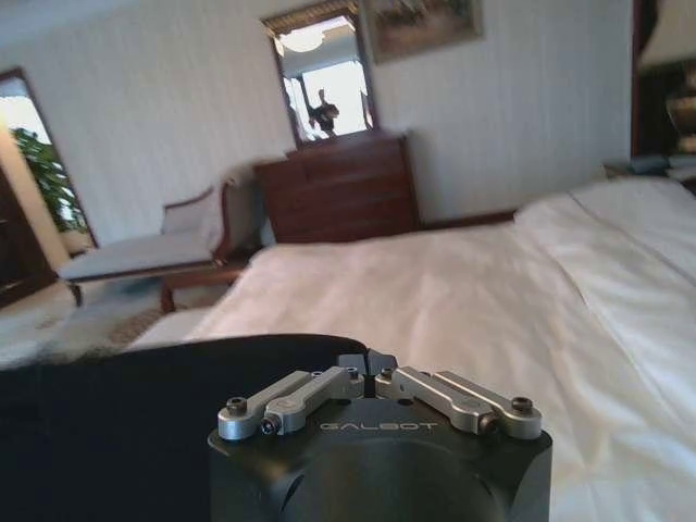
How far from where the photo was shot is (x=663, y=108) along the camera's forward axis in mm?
2791

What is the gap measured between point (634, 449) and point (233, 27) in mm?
3648

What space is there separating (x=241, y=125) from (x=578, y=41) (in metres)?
2.575

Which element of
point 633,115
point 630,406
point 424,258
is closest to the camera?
point 630,406

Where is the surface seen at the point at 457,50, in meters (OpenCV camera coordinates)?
(0.826, -1.542, 3.064)

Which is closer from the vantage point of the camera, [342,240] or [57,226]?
[342,240]

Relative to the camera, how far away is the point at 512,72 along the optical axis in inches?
119.94

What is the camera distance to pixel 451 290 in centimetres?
109.6

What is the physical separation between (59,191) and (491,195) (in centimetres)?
464.1

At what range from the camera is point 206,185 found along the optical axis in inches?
150.46

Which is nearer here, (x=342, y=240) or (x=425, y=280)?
(x=425, y=280)

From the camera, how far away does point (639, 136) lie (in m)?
2.934

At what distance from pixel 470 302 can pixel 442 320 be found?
9.9cm

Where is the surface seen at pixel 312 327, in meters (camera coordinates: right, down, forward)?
(-0.077, 0.162, 1.077)

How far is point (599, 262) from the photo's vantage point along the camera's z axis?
0.960m

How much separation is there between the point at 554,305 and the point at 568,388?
28.1cm

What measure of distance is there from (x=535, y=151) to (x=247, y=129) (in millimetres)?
2302

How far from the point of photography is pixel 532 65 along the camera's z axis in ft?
9.874

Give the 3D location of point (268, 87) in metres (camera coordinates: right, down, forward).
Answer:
(-0.602, -1.414, 3.409)

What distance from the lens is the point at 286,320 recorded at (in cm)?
114.5

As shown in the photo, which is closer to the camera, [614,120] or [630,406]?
[630,406]

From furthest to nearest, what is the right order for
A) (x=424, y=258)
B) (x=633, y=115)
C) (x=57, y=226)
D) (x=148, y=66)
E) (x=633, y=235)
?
(x=57, y=226) > (x=148, y=66) > (x=633, y=115) > (x=424, y=258) > (x=633, y=235)

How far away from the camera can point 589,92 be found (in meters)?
2.998
